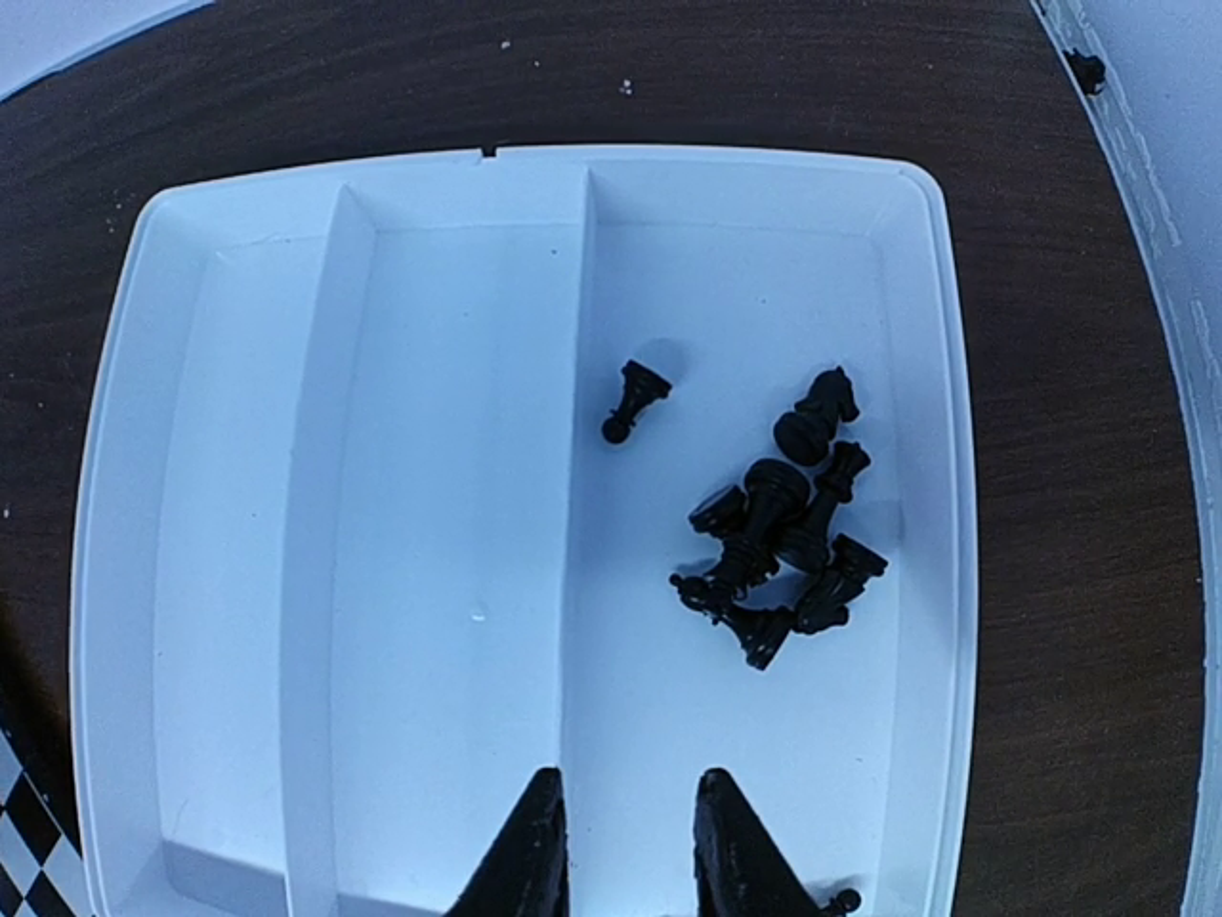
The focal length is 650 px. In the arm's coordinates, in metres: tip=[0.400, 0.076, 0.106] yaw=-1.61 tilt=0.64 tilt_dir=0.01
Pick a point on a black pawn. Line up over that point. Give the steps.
Black pawn: pixel (646, 386)
Where the gripper would land: (643, 708)
Gap right in the image ≈ 0.003 m
Gap up in the image ≈ 0.093 m
Image right, in the arm's axes = (cos(yaw), sin(yaw)) = (cos(-1.61), sin(-1.61)) = (-0.039, -0.999)
Image up, in the arm's axes = (-sin(yaw), cos(yaw)) = (0.999, -0.039)
Move = gap right * image right + gap up * image up = 0.003 * (-0.039, -0.999) + 0.093 * (0.999, -0.039) = (0.093, -0.007) m
Target = tip + move = (0.400, 0.076) + (0.093, -0.007) = (0.493, 0.069) m
Length of the move = sqrt(0.093^2 + (-0.007)^2) = 0.093 m
Lined up before moving (within 0.02 m)? 0.093 >= 0.02, so no
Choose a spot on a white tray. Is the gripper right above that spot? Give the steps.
White tray: pixel (371, 593)
Where the gripper would land: (643, 708)
Gap right in the image ≈ -0.083 m
Gap up in the image ≈ 0.034 m
Image right, in the arm's axes = (cos(yaw), sin(yaw)) = (cos(-1.61), sin(-1.61)) = (-0.039, -0.999)
Image up, in the arm's axes = (-sin(yaw), cos(yaw)) = (0.999, -0.039)
Move = gap right * image right + gap up * image up = -0.083 * (-0.039, -0.999) + 0.034 * (0.999, -0.039) = (0.037, 0.082) m
Target = tip + move = (0.400, 0.076) + (0.037, 0.082) = (0.437, 0.158) m
Length of the move = sqrt(0.037^2 + 0.082^2) = 0.090 m
Lined up (within 0.02 m)? 0.090 >= 0.02, so no
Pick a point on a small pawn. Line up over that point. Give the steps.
Small pawn: pixel (804, 539)
Where the gripper would land: (643, 708)
Gap right in the image ≈ 0.046 m
Gap up in the image ≈ 0.047 m
Image right, in the arm's axes = (cos(yaw), sin(yaw)) = (cos(-1.61), sin(-1.61)) = (-0.039, -0.999)
Image up, in the arm's axes = (-sin(yaw), cos(yaw)) = (0.999, -0.039)
Move = gap right * image right + gap up * image up = 0.046 * (-0.039, -0.999) + 0.047 * (0.999, -0.039) = (0.045, -0.048) m
Target = tip + move = (0.400, 0.076) + (0.045, -0.048) = (0.445, 0.028) m
Length of the move = sqrt(0.045^2 + (-0.048)^2) = 0.066 m
Lined up before moving (within 0.02 m)? 0.066 >= 0.02, so no
